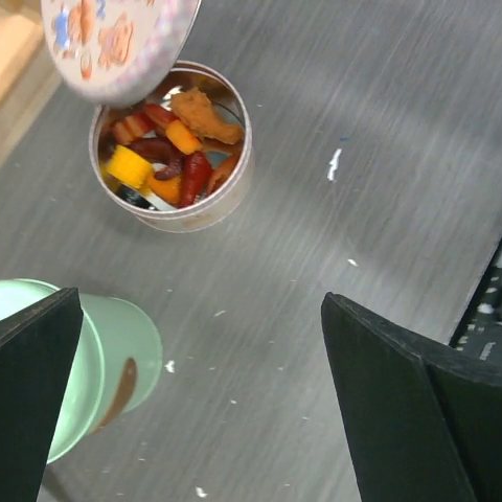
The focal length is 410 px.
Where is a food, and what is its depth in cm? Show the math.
Location: (192, 107)
Edge pixels: (178, 94), (232, 143)
Size in pixels = √((232 − 178)² + (143 − 94)²) = 73 px
Physical size ≈ 6.4 cm
Distance = focal length × physical size / size in pixels = 410 × 6.4 / 73 = 35.9 cm
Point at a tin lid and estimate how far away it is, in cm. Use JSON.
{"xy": [114, 49], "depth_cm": 20.6}
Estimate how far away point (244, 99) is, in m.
0.400
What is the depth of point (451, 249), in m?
0.348
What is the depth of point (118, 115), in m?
0.373
